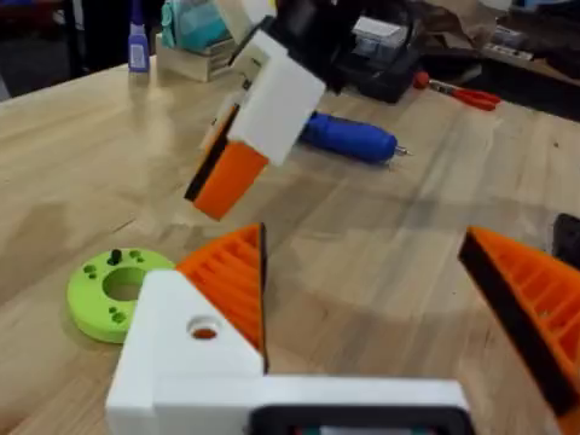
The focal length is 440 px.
> Depth comparison between point x=352, y=191 and point x=272, y=272: which is farther? Reply in plain English.
Depth comparison of point x=352, y=191 and point x=272, y=272: the farther is point x=352, y=191.
> Which is at a greater distance from the camera, point x=103, y=290 or point x=487, y=197? Reply in plain English.
Of point x=103, y=290 and point x=487, y=197, the one with the larger depth is point x=487, y=197.
> Quick one: depth of point x=505, y=218? (in inches) Reply in plain English.
The distance from the camera to point x=505, y=218 is 21.9 inches.
> So how far away from us is point x=59, y=305 in this picture? (in inches) Reply in plain English.
In camera coordinates, point x=59, y=305 has a depth of 13.3 inches.
> For this image, determine the depth of point x=308, y=307. (in inches) Reply in plain English.
Point x=308, y=307 lies at roughly 15.1 inches from the camera.
> need distance point x=352, y=191 to point x=59, y=305
(in inches) Reply in plain English.
The distance of point x=352, y=191 from point x=59, y=305 is about 13.7 inches.
> how far between point x=487, y=197 and point x=505, y=218
(in inches) Reply in plain English.
Point x=487, y=197 and point x=505, y=218 are 1.7 inches apart.
